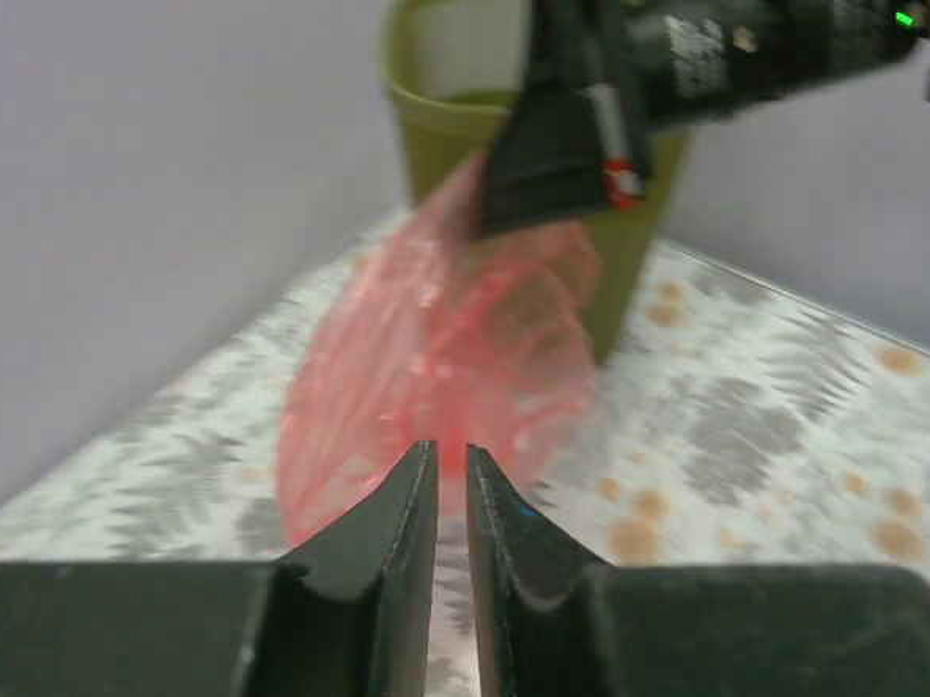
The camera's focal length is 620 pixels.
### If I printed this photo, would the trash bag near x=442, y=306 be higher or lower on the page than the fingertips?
Higher.

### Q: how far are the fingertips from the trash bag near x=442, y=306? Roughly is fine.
6 inches.

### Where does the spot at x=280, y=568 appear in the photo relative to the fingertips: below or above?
Below.

